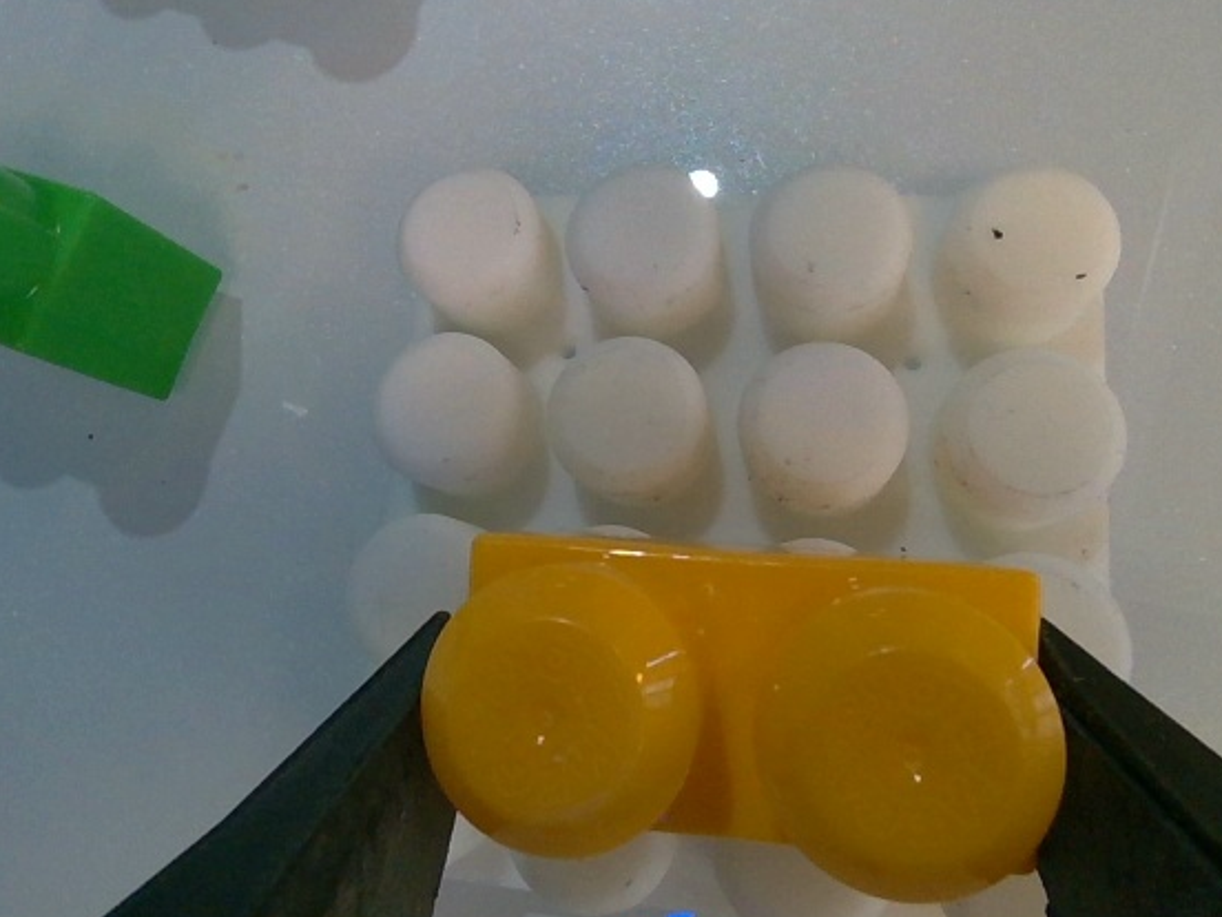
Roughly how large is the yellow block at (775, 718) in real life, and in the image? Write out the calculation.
Actual span: about 5.5 cm
Endpoints: (426, 690), (1061, 742)
Span in the image = sqrt((1061 - 426)^2 + (742 - 690)^2) = 637 px
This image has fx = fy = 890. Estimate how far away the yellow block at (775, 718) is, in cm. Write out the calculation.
Depth = focal length * actual span / span in the image = 890 * 5.5 / 637 = 7.7 cm
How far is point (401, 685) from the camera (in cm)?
8.4
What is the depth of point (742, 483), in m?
0.153
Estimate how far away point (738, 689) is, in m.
0.088
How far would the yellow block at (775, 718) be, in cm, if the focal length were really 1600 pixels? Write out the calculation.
Depth = focal length * actual span / span in the image = 1600 * 5.5 / 637 = 13.8 cm
